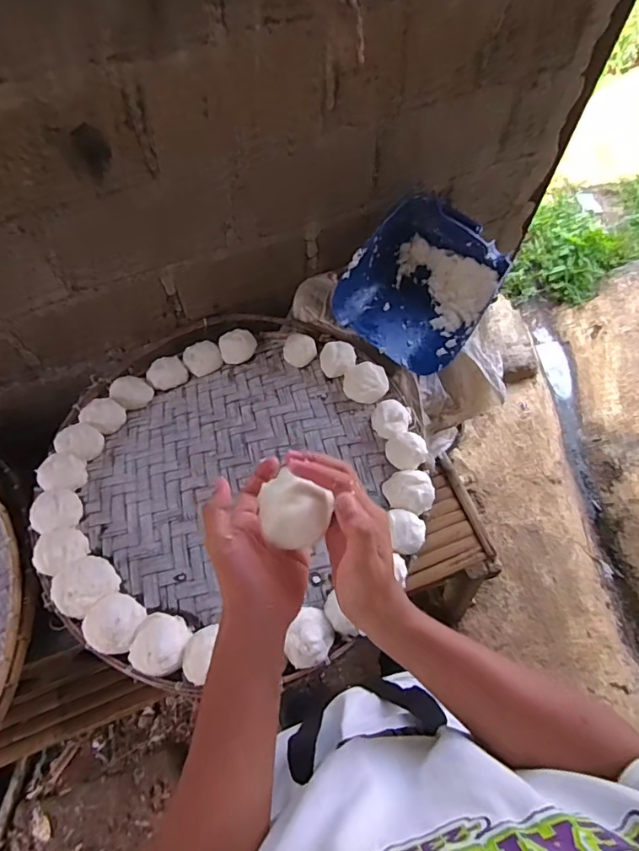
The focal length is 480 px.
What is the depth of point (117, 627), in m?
0.732
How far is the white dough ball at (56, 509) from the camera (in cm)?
85.3
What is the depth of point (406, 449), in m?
0.900
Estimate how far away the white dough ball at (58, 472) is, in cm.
90.6
